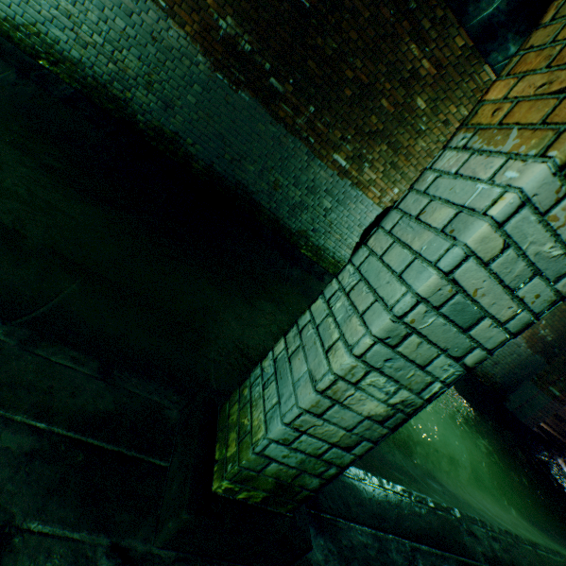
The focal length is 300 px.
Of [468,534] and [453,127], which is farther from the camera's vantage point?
[453,127]

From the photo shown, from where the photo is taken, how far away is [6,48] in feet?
13.7

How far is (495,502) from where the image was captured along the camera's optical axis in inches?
169

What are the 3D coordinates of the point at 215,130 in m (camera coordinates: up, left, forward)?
(2.56, 1.12, 5.03)

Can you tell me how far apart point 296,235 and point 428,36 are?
3.59m

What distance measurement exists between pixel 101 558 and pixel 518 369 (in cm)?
1075

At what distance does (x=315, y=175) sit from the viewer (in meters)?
5.53

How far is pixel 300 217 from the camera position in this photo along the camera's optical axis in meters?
5.89

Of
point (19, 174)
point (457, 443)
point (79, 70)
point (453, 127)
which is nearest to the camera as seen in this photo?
point (19, 174)

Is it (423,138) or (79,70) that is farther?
(423,138)

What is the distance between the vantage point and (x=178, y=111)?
191 inches

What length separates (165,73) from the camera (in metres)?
4.59

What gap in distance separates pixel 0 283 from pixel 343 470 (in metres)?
2.25

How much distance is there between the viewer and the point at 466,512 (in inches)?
115

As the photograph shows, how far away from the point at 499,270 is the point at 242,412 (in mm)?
1136

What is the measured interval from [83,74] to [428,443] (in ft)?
25.4

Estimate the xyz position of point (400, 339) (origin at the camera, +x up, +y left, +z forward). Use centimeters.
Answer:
(-18, -38, 97)

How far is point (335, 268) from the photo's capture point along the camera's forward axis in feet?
21.3

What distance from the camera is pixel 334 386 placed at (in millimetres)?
1040

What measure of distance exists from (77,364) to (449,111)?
19.2ft

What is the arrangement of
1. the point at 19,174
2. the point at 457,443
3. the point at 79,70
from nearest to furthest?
the point at 19,174 < the point at 79,70 < the point at 457,443

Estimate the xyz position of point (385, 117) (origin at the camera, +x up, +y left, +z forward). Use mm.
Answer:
(2807, -1733, 5046)

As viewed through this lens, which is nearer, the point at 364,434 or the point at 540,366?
the point at 364,434
